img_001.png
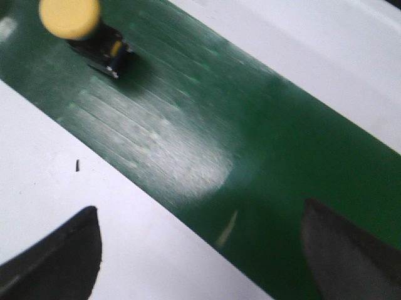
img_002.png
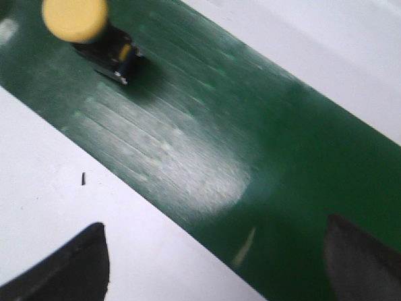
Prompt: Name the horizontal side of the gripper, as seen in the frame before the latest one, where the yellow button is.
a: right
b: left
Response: b

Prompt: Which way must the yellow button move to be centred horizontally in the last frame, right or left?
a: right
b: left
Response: a

